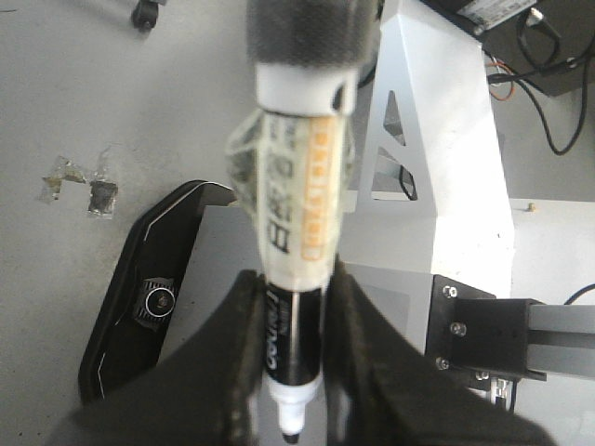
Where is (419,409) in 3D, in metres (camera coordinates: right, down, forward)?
(0.017, 0.029, 0.063)

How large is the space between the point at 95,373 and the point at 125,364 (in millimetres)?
58

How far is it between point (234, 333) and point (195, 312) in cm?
68.8

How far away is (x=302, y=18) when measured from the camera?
7.3 centimetres

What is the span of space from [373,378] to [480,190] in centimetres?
46.5

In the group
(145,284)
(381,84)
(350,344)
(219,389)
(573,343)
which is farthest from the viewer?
(145,284)

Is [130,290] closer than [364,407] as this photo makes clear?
No

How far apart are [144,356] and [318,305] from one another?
2.630 feet

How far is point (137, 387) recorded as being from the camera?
6.6cm

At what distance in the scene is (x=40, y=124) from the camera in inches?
35.43

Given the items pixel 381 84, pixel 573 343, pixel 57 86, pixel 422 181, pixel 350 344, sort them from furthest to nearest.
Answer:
1. pixel 57 86
2. pixel 422 181
3. pixel 381 84
4. pixel 573 343
5. pixel 350 344

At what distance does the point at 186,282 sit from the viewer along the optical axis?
801 mm

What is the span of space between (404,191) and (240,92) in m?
0.742

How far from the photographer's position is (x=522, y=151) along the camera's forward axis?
176.8 centimetres

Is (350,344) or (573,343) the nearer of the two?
(350,344)

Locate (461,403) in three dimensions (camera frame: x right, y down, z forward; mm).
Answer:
(23, 29, 66)

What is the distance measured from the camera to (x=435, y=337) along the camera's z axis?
1.096ft

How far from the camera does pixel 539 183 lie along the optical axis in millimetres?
1799

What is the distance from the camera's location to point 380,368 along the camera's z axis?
7.7 cm

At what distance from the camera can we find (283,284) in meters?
0.100

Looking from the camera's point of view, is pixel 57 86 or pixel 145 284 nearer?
pixel 145 284

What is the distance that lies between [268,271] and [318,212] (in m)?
0.022

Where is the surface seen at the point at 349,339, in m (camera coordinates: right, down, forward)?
(0.010, 0.027, 0.089)
